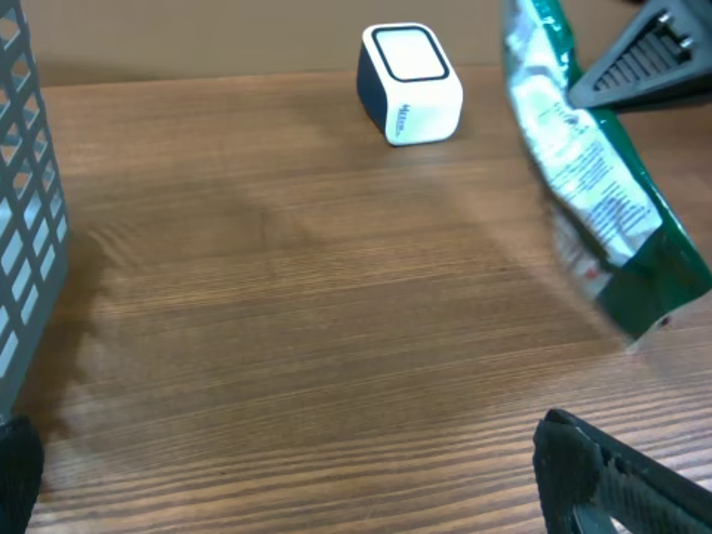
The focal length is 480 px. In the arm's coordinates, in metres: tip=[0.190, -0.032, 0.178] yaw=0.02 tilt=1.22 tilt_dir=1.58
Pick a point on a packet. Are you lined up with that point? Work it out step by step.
Packet: pixel (637, 267)
Spot straight below the gripper: below the image
Offset right in the image ≈ 0.215 m
Offset up in the image ≈ 0.162 m
Image right, in the arm's axes = (cos(yaw), sin(yaw)) = (cos(0.02), sin(0.02)) = (1.000, 0.020)
Image up, in the arm's axes = (-sin(yaw), cos(yaw)) = (-0.020, 1.000)
Move = offset right × image right + offset up × image up = 0.215 × (1.000, 0.020) + 0.162 × (-0.020, 1.000) = (0.212, 0.166) m
Goal = tip + move = (0.190, -0.032) + (0.212, 0.166) = (0.402, 0.134) m
Length of the move = √(0.212² + 0.166²) = 0.269 m
Lined up (within 0.02 m)? 0.269 ≥ 0.02, so no
